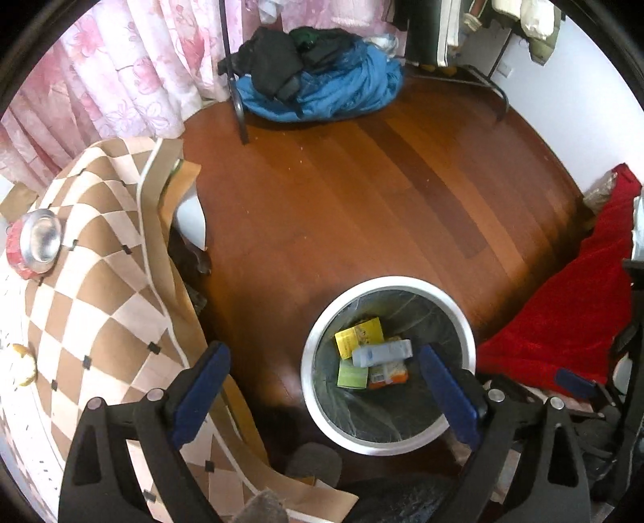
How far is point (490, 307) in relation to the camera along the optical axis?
604 mm

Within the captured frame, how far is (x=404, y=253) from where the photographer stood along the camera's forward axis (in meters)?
0.640

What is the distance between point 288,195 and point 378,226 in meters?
0.268

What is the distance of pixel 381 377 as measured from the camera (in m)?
0.446

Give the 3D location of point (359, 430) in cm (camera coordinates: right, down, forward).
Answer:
(5.1, 22.7, 30.0)

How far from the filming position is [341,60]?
0.558m

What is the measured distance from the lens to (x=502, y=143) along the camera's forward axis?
84.1 cm

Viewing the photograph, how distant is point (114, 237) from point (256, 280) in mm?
421

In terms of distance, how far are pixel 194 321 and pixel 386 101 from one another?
934mm

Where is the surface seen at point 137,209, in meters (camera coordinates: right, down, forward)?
(-0.260, -0.087, 0.263)

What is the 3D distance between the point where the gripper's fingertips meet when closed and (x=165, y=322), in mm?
190

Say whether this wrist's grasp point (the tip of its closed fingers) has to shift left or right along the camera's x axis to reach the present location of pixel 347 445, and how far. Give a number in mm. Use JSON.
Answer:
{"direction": "right", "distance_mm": 31}

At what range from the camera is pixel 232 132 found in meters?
0.759

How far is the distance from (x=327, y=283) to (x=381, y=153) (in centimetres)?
48.1

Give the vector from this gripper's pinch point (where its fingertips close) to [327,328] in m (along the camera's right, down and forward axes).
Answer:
(0.004, 0.037, 0.177)

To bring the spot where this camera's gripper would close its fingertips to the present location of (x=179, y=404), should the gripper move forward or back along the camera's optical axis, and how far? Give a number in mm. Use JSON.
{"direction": "back", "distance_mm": 69}

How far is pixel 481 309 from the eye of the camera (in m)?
0.601

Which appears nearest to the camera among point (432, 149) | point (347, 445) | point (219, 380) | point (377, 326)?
point (219, 380)

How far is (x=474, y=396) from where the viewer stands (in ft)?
0.212

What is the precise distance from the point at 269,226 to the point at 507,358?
25.35 inches

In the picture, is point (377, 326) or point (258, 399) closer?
point (377, 326)

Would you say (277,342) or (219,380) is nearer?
(219,380)

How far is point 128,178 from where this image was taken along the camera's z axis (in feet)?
0.846

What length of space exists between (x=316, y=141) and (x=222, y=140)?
1.121 ft

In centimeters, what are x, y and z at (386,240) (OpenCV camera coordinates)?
(16.7, -8.5, 64.9)

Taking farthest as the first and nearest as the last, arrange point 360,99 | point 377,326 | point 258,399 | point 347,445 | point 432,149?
point 432,149 > point 360,99 > point 258,399 > point 377,326 > point 347,445

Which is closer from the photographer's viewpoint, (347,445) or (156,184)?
(347,445)
